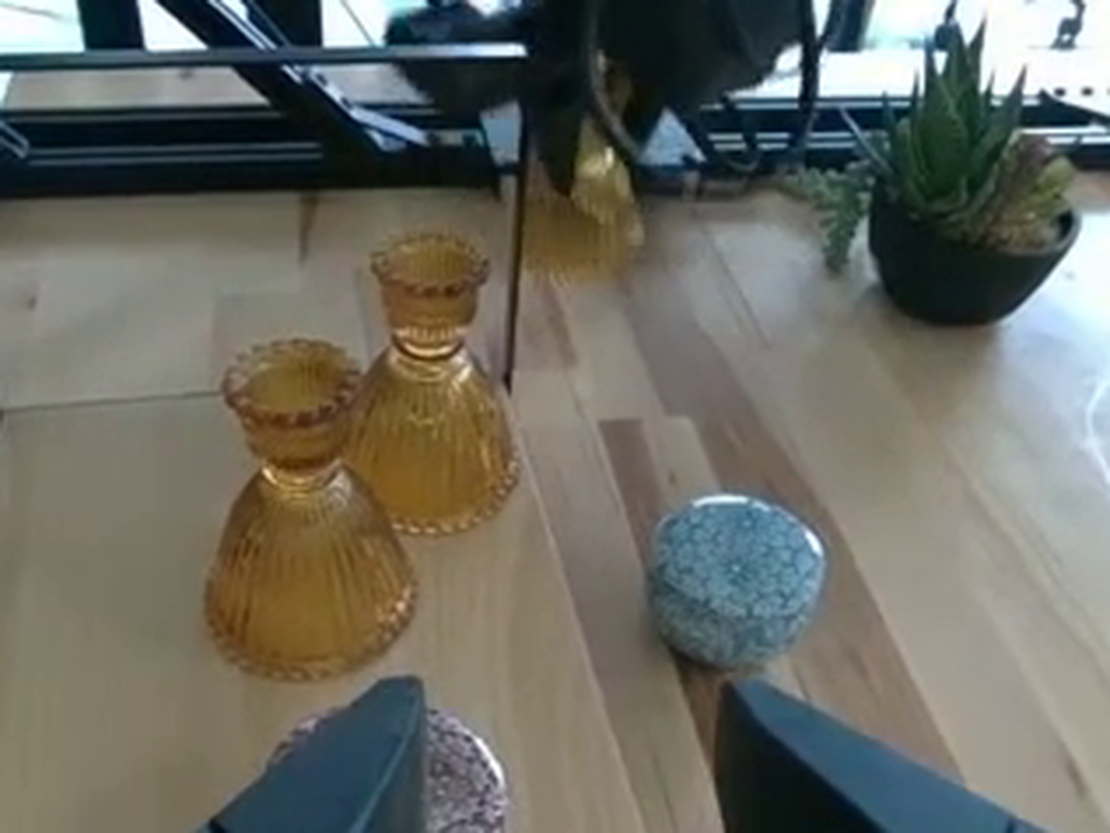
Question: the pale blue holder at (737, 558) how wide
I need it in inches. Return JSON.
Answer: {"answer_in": 2.4}

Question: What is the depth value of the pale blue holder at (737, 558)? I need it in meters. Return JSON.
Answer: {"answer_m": 0.407}

